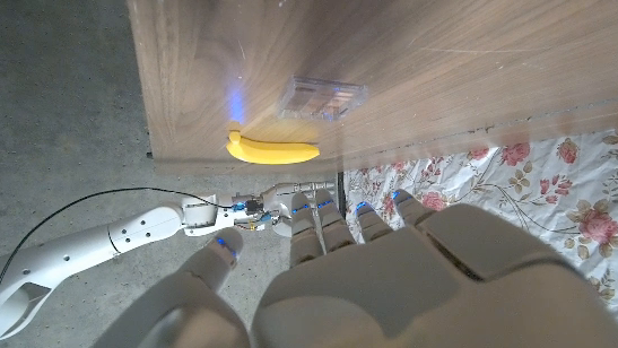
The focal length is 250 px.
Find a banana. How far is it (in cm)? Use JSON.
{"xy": [252, 151], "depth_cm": 42.3}
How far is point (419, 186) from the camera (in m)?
0.864
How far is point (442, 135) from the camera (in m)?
0.468
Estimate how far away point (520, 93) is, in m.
0.267
